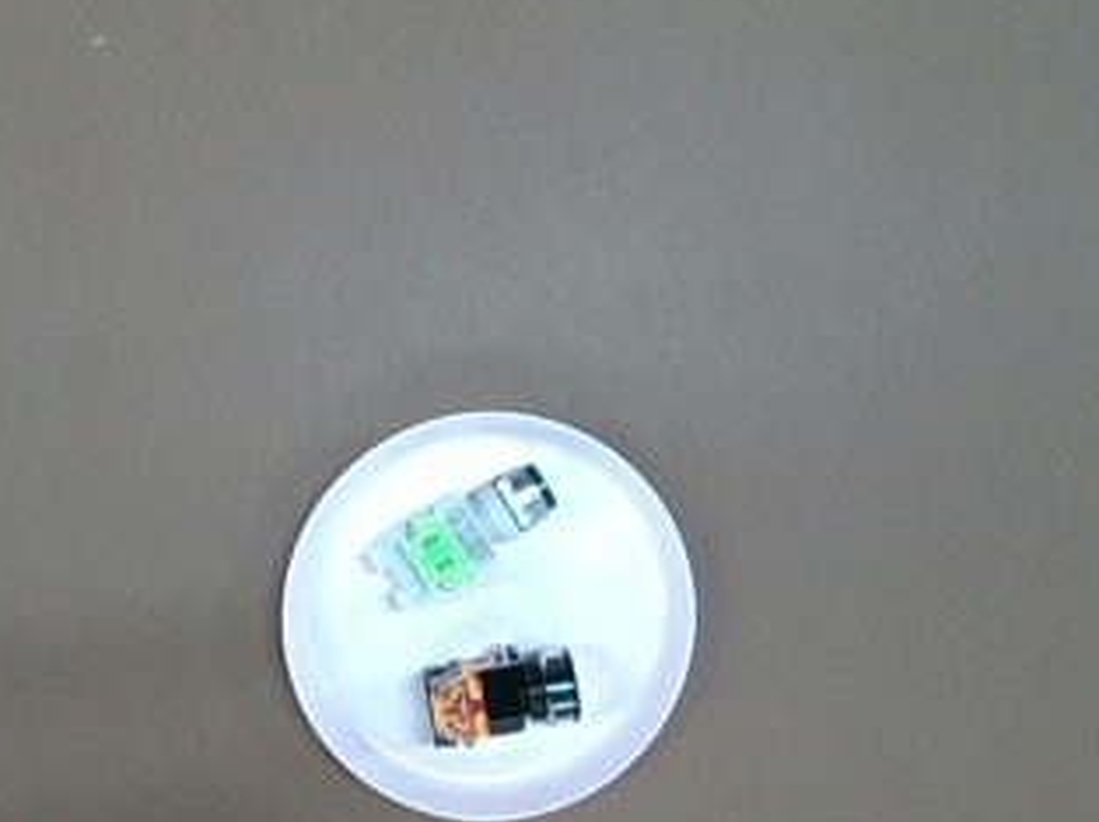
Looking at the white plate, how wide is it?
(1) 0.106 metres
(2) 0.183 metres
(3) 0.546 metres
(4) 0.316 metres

(2)

